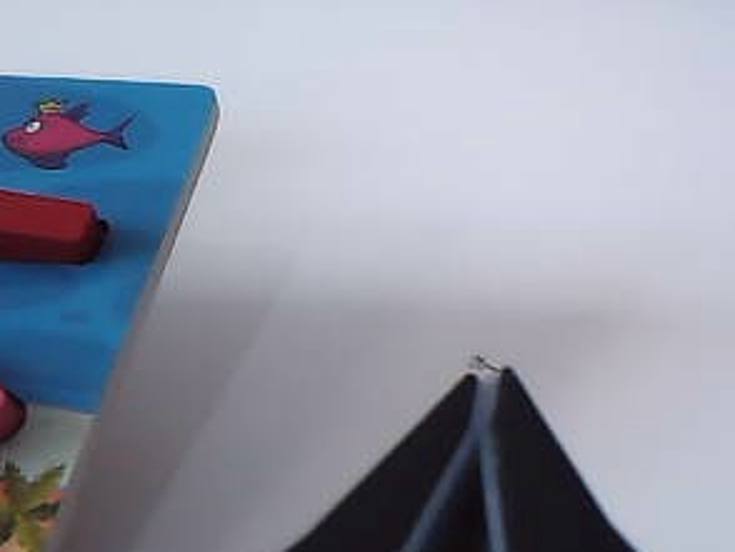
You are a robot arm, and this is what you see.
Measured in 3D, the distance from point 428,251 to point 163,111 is four inches.
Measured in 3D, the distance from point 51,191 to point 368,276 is four inches.
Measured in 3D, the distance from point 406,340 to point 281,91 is six inches.
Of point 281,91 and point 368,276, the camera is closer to point 368,276.
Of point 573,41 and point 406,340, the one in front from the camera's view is point 406,340.
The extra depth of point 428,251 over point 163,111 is two inches.
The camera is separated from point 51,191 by eleven inches.
